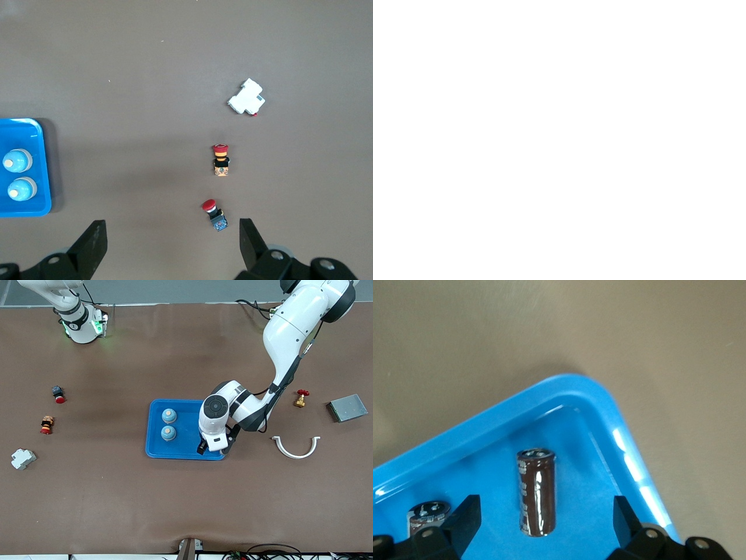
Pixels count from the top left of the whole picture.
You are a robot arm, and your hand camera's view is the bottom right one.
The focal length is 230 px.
Please give the three-axis offset from the jaws to the dark brown electrolytic capacitor seen at column 537, row 493. Use centimeters. Return JSON. Count left and up and forward as positive. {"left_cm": 0.7, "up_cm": 1.1, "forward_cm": 0.1}
